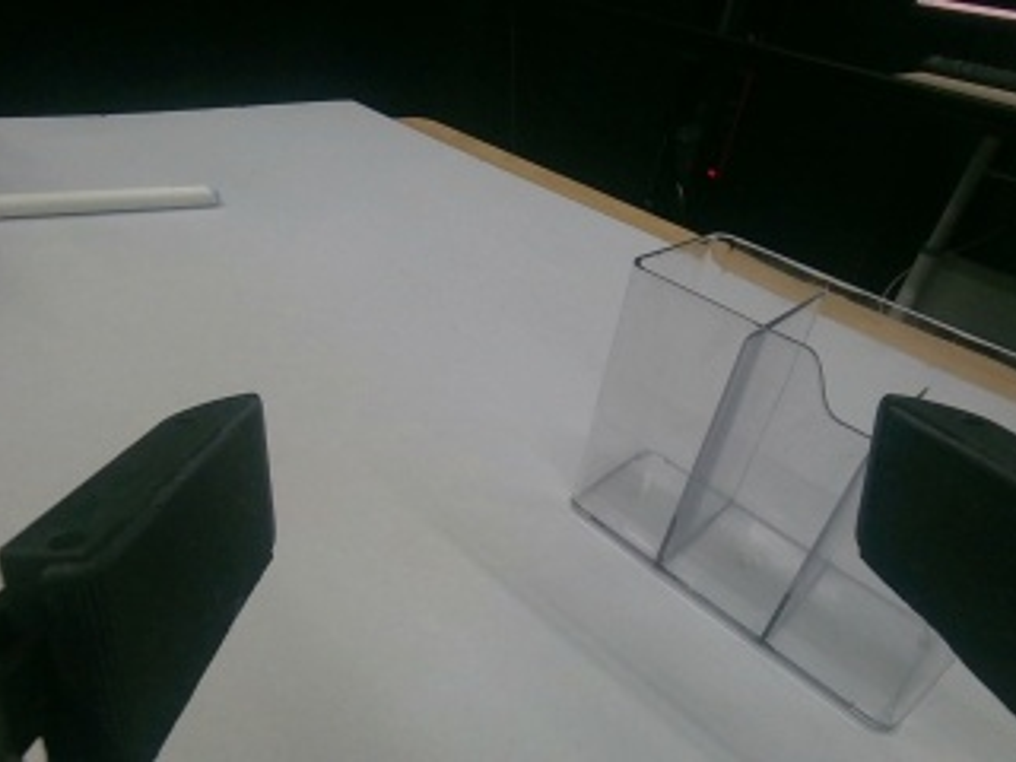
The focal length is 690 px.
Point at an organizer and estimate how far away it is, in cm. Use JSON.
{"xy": [760, 357], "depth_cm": 19.1}
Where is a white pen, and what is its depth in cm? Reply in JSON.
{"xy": [176, 198], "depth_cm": 43.6}
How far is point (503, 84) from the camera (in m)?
1.510
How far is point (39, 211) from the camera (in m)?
0.398
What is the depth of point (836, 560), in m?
0.195
